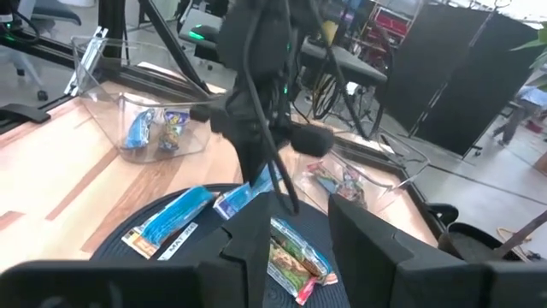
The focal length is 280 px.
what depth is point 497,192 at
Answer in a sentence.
I'd estimate 344.4cm.
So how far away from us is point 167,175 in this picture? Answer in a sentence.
Point 167,175 sits about 42.2cm away.
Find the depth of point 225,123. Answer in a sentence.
The camera is 29.4cm from point 225,123.
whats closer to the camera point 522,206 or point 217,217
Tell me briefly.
Point 217,217, by the look of it.
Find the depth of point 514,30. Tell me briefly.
Somewhere near 309.6cm.
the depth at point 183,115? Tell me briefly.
Estimated at 42.4cm.
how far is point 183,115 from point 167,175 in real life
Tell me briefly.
About 9.5cm apart.
